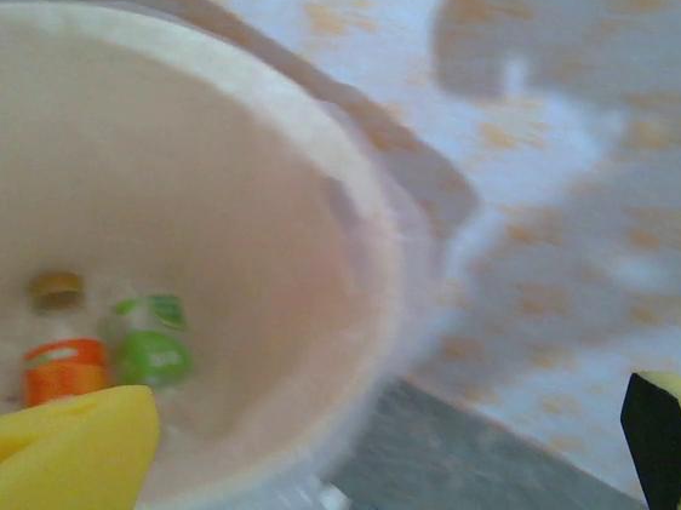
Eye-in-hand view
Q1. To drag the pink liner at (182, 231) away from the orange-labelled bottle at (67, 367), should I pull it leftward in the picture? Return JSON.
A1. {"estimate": "no"}

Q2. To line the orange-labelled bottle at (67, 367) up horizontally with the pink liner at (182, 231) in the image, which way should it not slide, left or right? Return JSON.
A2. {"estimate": "left"}

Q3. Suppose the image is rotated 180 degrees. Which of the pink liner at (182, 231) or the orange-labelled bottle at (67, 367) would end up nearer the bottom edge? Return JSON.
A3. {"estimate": "the pink liner"}

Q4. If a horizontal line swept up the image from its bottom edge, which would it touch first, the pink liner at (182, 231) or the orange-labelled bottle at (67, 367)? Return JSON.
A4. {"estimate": "the orange-labelled bottle"}

